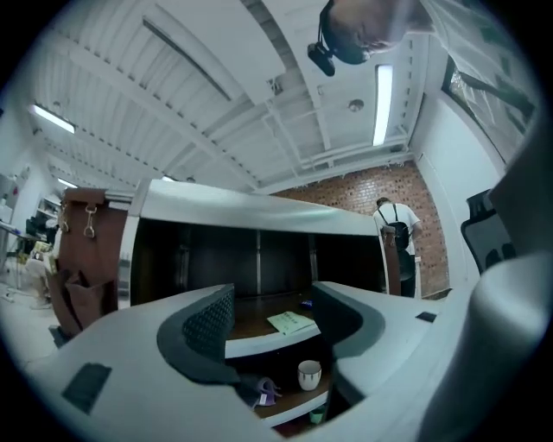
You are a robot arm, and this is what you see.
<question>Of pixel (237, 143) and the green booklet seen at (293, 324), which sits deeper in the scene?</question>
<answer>I think pixel (237, 143).</answer>
